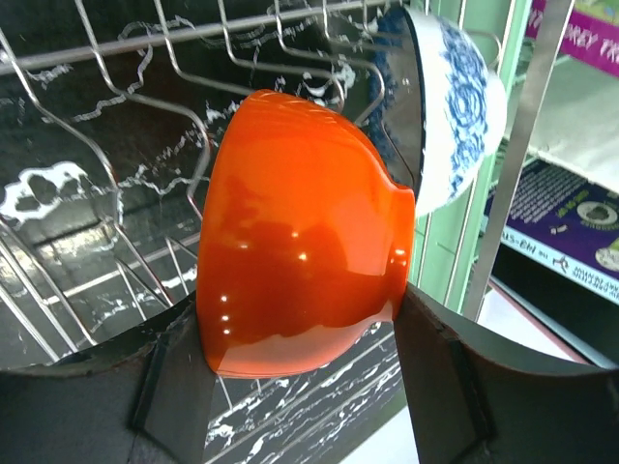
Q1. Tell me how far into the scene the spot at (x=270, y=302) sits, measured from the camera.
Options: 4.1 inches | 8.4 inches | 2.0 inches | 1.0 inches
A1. 4.1 inches

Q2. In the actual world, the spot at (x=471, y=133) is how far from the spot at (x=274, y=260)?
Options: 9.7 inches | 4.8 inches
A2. 4.8 inches

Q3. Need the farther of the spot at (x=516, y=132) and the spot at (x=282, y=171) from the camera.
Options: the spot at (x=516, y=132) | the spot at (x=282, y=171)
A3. the spot at (x=516, y=132)

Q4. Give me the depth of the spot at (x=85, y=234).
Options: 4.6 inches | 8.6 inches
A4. 8.6 inches

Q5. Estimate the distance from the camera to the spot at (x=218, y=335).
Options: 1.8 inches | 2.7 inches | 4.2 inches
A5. 4.2 inches

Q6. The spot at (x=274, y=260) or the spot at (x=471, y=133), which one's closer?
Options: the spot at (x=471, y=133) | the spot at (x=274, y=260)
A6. the spot at (x=274, y=260)

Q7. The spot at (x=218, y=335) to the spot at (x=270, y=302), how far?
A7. 0.7 inches.

